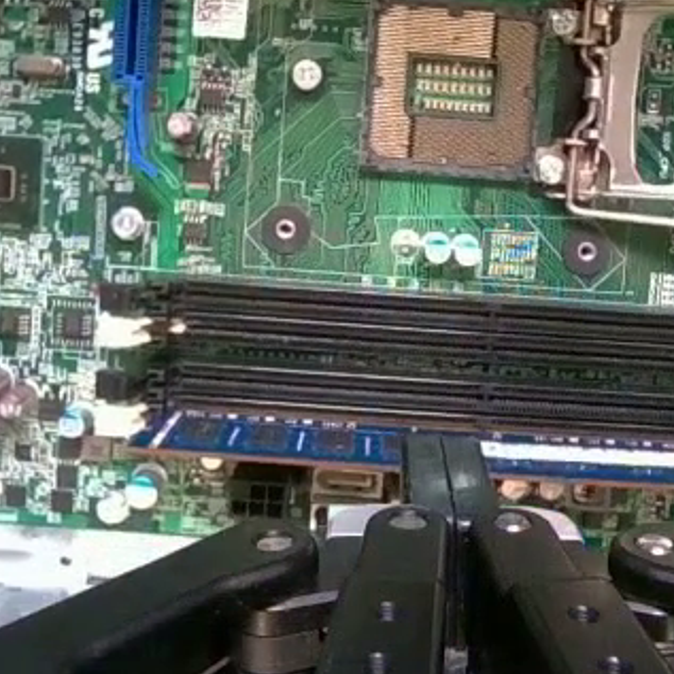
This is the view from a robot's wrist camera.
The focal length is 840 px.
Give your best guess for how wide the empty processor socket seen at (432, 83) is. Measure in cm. 3.9 cm
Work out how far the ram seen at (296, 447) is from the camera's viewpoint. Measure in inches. 7.5 in
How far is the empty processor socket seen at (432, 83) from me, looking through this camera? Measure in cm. 20.5 cm
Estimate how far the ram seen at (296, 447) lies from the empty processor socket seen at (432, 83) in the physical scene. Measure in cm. 9.2 cm
